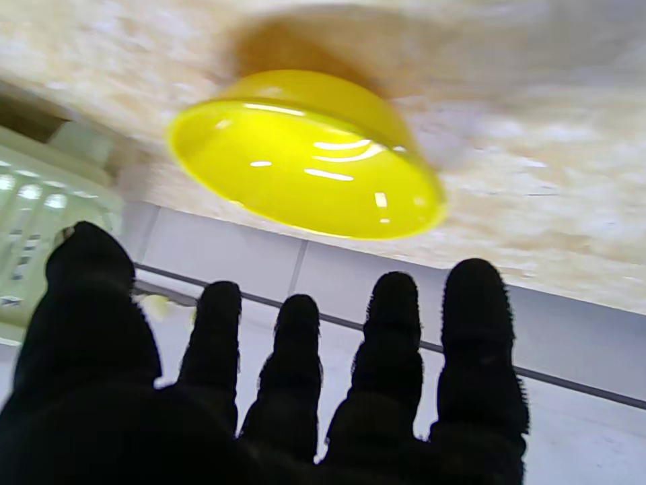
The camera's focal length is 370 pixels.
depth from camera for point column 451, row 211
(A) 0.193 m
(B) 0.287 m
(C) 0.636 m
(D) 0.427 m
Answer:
B
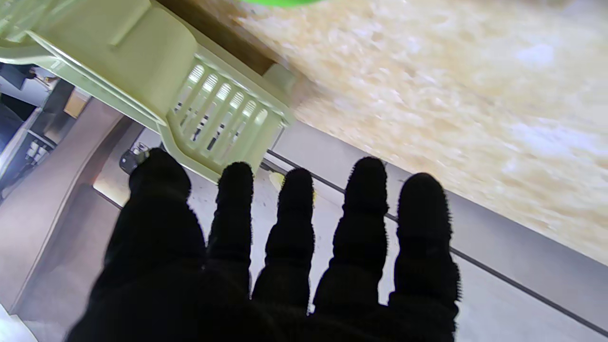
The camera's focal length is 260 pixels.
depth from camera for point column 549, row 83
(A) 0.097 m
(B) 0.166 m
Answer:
B
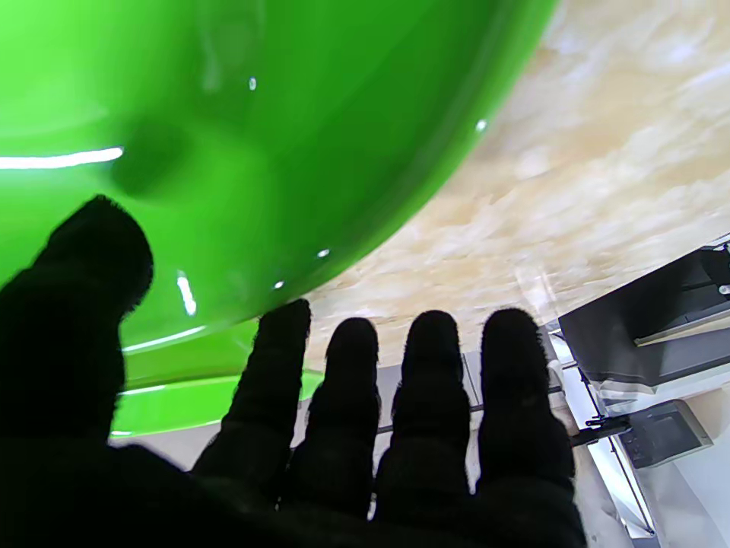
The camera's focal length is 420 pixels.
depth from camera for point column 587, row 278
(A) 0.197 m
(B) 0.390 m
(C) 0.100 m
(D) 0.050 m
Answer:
B
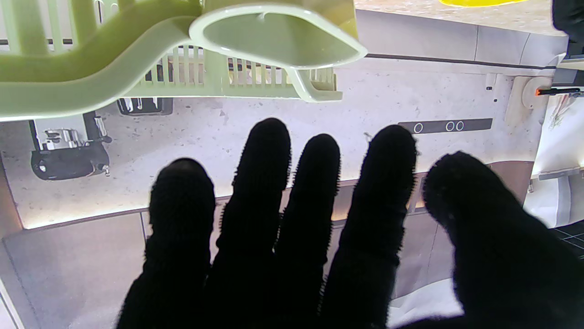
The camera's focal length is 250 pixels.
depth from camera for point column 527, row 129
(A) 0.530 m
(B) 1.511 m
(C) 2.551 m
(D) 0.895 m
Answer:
D
